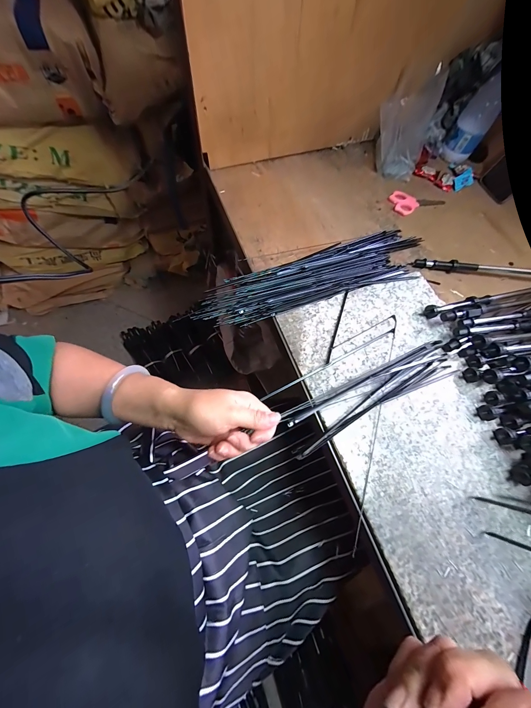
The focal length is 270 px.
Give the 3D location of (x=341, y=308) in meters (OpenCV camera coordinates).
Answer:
(0.115, -0.068, 0.403)

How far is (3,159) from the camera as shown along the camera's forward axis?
760 millimetres

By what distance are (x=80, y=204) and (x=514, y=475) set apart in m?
1.298

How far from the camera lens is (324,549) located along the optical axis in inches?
15.78

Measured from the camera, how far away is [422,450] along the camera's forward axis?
329 mm

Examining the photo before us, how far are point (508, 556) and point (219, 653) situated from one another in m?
0.327

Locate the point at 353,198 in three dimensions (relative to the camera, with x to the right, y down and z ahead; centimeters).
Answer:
(17.3, -30.5, 53.1)

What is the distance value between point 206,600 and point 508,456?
0.394 metres

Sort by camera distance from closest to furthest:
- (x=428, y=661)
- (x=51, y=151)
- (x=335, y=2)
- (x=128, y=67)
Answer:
(x=428, y=661), (x=335, y=2), (x=128, y=67), (x=51, y=151)

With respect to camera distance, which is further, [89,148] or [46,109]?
[89,148]

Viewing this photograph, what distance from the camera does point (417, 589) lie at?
273mm

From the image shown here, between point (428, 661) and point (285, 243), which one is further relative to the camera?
point (285, 243)

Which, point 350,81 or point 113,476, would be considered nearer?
point 113,476

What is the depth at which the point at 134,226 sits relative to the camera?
1.087 m

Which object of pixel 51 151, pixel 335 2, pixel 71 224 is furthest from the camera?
pixel 71 224

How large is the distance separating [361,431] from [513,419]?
19.2 centimetres

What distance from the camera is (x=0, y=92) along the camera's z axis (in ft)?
2.116

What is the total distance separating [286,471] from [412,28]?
77.2 centimetres

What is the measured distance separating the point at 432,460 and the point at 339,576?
0.755 ft

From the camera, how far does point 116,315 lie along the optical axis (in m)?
1.265

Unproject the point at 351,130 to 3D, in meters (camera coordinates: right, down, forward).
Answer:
(0.185, -0.475, 0.577)

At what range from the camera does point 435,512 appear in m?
0.302

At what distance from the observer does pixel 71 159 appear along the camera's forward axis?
0.812 m
